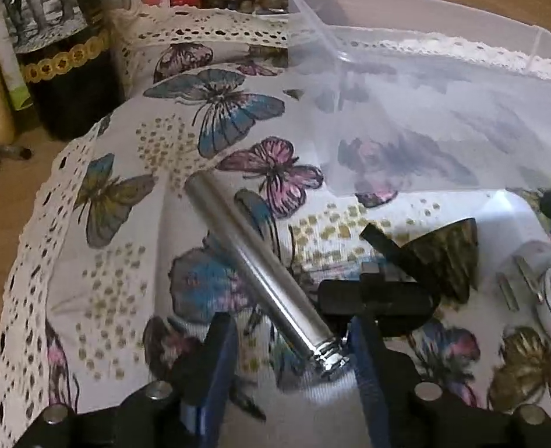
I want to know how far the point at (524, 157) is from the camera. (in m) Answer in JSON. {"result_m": 0.158}
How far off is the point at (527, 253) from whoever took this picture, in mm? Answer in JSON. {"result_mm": 118}
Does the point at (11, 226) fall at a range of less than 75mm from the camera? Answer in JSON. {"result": false}
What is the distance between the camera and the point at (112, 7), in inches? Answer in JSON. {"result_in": 8.4}
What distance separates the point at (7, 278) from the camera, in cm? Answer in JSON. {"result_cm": 13.8}
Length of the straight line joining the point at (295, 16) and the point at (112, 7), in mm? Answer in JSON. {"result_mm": 144}
